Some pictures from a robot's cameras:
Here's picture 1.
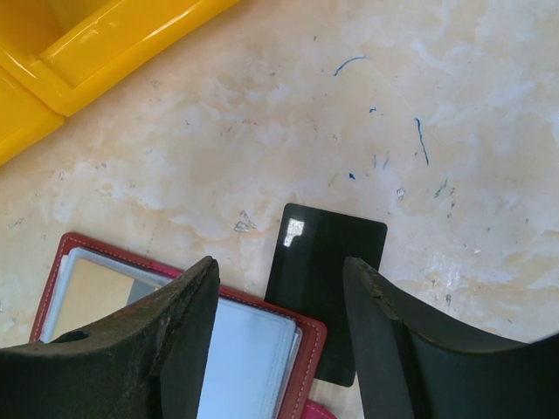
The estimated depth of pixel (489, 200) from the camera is 17.9 cm.
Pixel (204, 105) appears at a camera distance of 21.0 cm.
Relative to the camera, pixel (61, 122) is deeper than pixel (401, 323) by 11.6 cm.
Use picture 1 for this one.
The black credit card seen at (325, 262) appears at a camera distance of 19.3 cm.
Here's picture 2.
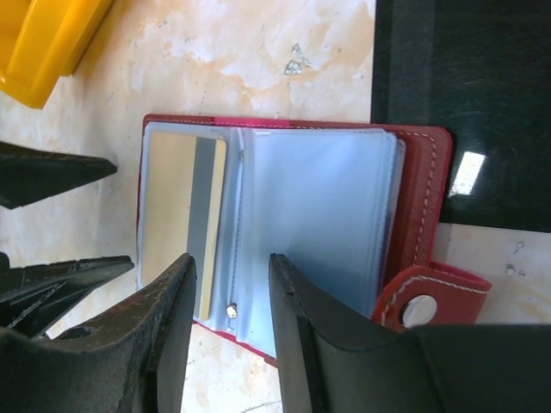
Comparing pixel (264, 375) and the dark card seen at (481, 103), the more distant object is pixel (264, 375).
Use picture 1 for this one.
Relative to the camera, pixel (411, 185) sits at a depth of 18.7 cm.
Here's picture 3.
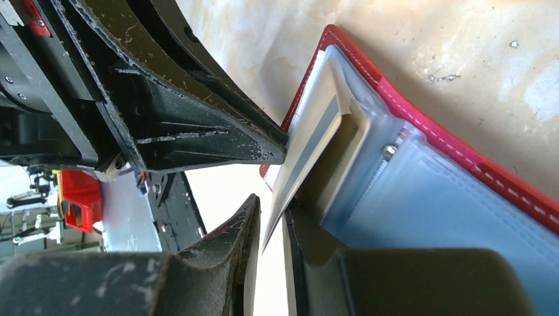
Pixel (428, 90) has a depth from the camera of 11.1 cm.
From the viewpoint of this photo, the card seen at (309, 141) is 12.7 cm away.
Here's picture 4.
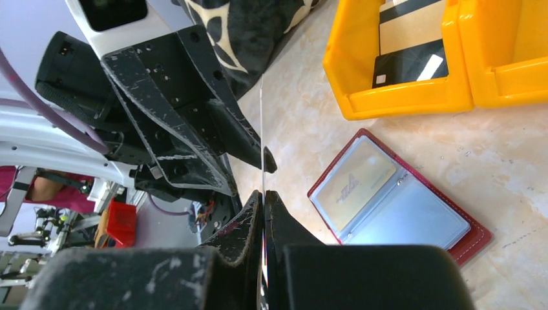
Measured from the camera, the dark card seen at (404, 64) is 27.5 cm away.
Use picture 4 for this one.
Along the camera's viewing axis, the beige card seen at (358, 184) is 28.3 cm out.
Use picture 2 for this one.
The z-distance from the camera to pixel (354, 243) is 13.1 cm.
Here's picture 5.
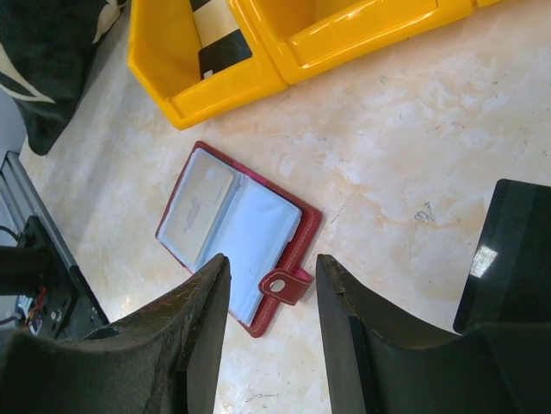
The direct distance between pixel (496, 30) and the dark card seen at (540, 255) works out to 12.7 cm.
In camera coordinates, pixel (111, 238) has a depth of 42.5 cm.
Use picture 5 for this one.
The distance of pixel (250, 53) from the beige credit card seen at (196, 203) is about 13.3 cm.
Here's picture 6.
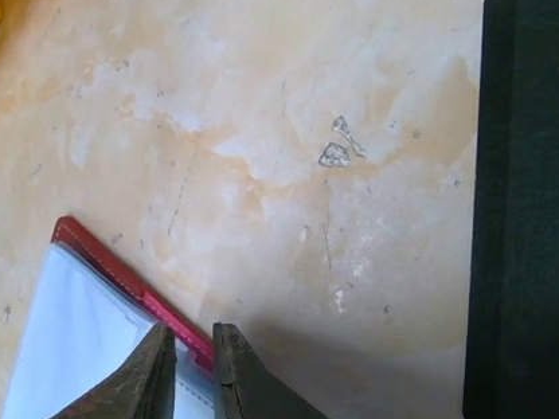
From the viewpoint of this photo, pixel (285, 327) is 14.5 cm away.
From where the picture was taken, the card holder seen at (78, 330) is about 18.4 cm away.
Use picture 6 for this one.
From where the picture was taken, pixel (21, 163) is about 23.4 cm away.
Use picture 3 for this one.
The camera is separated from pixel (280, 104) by 18.2 cm.
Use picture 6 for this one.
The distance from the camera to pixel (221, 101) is 16.4 cm.
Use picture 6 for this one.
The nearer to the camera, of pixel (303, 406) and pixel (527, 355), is pixel (303, 406).
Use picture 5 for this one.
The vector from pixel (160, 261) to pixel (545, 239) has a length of 30.9 cm.
